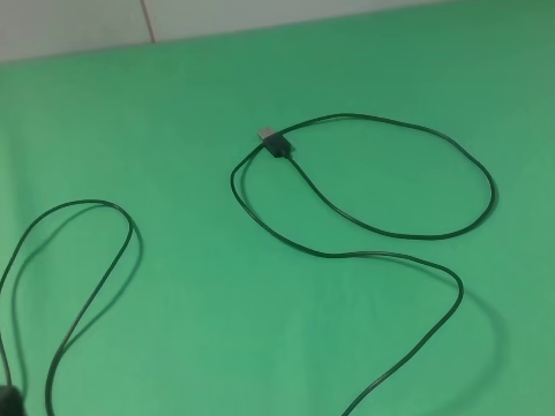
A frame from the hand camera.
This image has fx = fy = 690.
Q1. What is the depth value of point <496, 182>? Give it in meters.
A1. 0.479 meters

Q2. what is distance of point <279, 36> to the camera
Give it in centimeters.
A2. 63.3 centimeters

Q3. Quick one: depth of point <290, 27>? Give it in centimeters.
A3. 64.1 centimeters

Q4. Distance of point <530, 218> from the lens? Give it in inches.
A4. 17.9 inches

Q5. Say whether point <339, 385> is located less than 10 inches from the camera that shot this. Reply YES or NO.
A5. NO

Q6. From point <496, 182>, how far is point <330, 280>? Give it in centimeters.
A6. 13.9 centimeters

